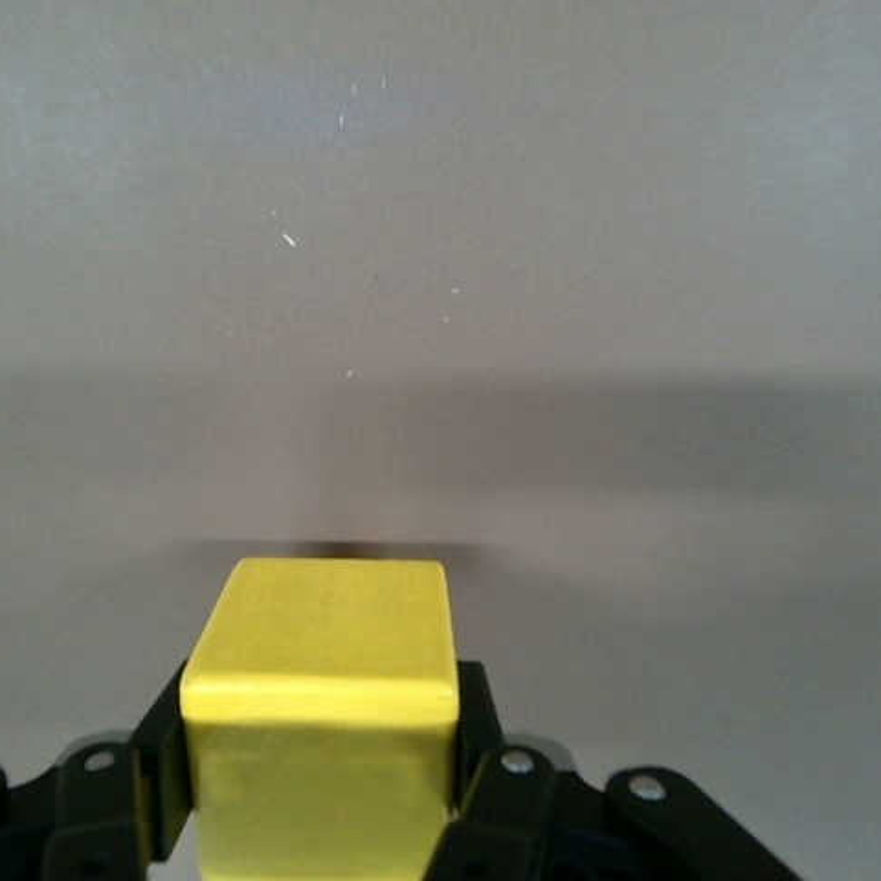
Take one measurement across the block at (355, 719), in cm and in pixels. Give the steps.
Actual size ≈ 4.9 cm
Opposite edges: (184, 719), (457, 719)
Size in pixels = 457 - 184 = 273 px
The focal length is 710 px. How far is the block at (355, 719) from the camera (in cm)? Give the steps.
Depth = focal length · actual size / size in pixels = 710 · 4.9 / 273 = 12.7 cm
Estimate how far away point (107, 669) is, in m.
0.208
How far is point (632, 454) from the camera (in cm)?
18.8
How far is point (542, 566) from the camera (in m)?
0.196
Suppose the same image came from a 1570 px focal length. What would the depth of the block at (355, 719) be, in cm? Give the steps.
Depth = focal length · actual size / size in pixels = 1570 · 4.9 / 273 = 28.2 cm
